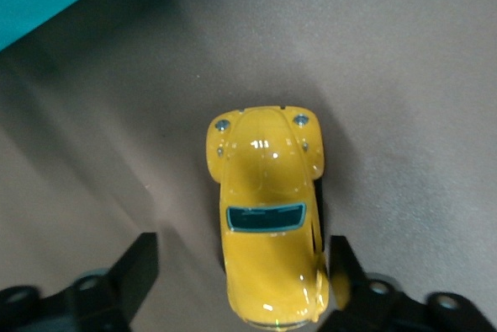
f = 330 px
Expressed in the hand's own frame, the displacement to the yellow beetle car at (264, 151) is 0.4 inches to the right, 2.3 inches up and 1.3 inches back.
